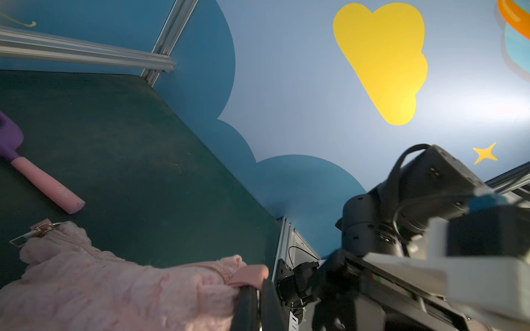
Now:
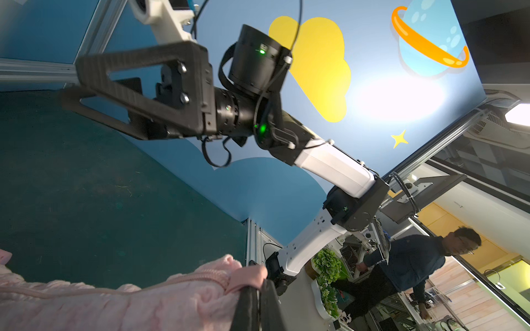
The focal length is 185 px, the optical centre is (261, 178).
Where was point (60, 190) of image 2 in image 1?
[126, 157]
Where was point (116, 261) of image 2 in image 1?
[160, 228]
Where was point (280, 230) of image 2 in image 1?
[314, 236]
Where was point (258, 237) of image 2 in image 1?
[291, 238]
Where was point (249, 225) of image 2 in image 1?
[283, 224]
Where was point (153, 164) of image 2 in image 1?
[202, 149]
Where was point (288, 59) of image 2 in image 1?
moved
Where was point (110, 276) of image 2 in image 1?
[154, 241]
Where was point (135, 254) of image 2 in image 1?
[177, 226]
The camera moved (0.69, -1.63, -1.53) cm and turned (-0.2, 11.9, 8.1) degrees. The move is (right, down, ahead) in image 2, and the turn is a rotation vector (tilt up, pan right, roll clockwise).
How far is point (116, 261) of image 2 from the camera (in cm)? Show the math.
Match in image 1: (160, 228)
Lens distortion: small, but non-square pixels can throw off triangulation
Depth ≈ 35.3 cm
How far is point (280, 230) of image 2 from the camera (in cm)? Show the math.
Match in image 1: (314, 236)
Lens distortion: small
Without the rotation = (314, 236) rotated by (0.2, -11.9, -8.1) degrees = (281, 228)
Disparity in y = 228 - 230 = -2 px, too small to triangulate
Depth ≈ 85.1 cm
